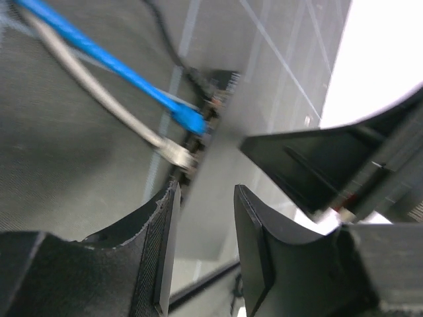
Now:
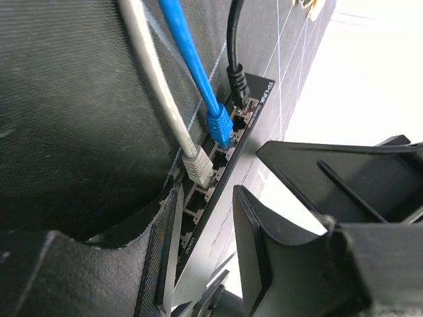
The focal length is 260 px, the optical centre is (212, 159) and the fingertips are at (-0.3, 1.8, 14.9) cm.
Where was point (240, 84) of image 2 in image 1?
[201, 84]
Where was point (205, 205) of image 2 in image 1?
[189, 182]
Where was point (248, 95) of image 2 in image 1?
[215, 89]
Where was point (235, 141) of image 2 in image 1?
[209, 128]
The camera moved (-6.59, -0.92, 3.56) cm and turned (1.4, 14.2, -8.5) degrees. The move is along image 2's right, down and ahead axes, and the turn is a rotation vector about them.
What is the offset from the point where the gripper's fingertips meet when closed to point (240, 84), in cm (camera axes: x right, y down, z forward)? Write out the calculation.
Match in image 1: (201, 84)
Lens distortion: small
Without the rotation = (201, 84) rotated by (-1.4, -14.2, 8.5) degrees = (146, 83)
Disparity in x = 146 - 240 = -94 px
Pixels from centre = 146 - 212 = -66 px
Depth = (focal length · move right - pixels from centre · move ahead) / disparity = (260 · (-6.59) - (-66) · 3.56) / (-94) = (-1713.4 - (-234.96)) / (-94) = -1478.44 / (-94) = 15.7 cm
Right of the camera = (x - centre x) · depth / focal length = (240 - 212) · 15.7 / 260 = 1.7 cm
Down from the camera = (y - centre y) · depth / focal length = (84 - 159) · 15.7 / 260 = -4.5 cm
From the fingertips = (right, down, depth) - fingertips = (1.7, -4.5, 15.7) - (-0.3, 1.8, 14.9) = (2.0, -6.3, 0.8) cm
If I closed now, would that point be between the fingertips? no
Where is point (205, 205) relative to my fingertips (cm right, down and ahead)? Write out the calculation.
Match in image 1: (189, 182)
Lens distortion: small
Without the rotation = (189, 182) rotated by (-1.4, -14.2, 8.5) degrees = (117, 181)
Disparity in x = 117 - 205 = -88 px
Pixels from centre = 117 - 212 = -95 px
Depth = (focal length · move right - pixels from centre · move ahead) / disparity = (260 · (-6.59) - (-95) · 3.56) / (-88) = (-1713.4 - (-338.2)) / (-88) = -1375.2 / (-88) = 15.6 cm
Right of the camera = (x - centre x) · depth / focal length = (205 - 212) · 15.6 / 260 = -0.4 cm
Down from the camera = (y - centre y) · depth / focal length = (205 - 159) · 15.6 / 260 = 2.8 cm
From the fingertips = (right, down, depth) - fingertips = (-0.4, 2.8, 15.6) - (-0.3, 1.8, 14.9) = (-0.1, 1.0, 0.7) cm
If I closed now, would that point be between the fingertips? maybe
